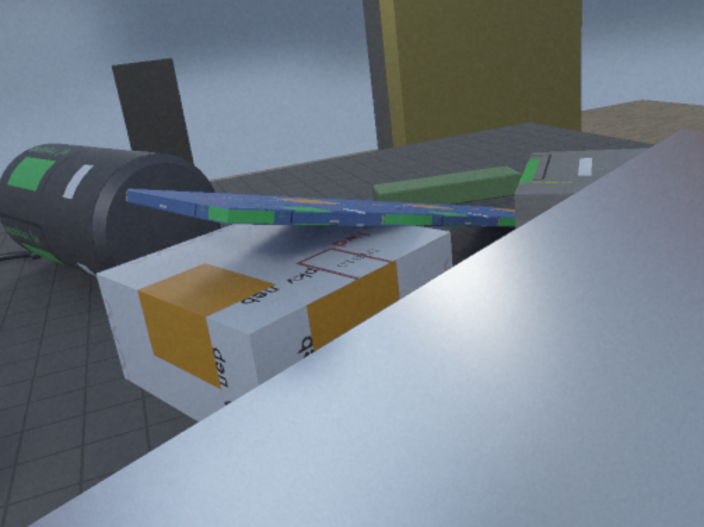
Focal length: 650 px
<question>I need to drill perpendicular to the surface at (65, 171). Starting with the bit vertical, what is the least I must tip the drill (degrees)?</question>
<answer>35 deg</answer>
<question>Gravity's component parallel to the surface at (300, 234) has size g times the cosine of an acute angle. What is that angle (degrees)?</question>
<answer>90 deg</answer>
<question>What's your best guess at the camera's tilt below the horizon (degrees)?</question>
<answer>21 deg</answer>
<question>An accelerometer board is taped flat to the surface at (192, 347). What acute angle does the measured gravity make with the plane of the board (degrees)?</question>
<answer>0 deg</answer>
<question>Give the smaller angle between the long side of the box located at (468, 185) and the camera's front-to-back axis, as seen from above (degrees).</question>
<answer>85 deg</answer>
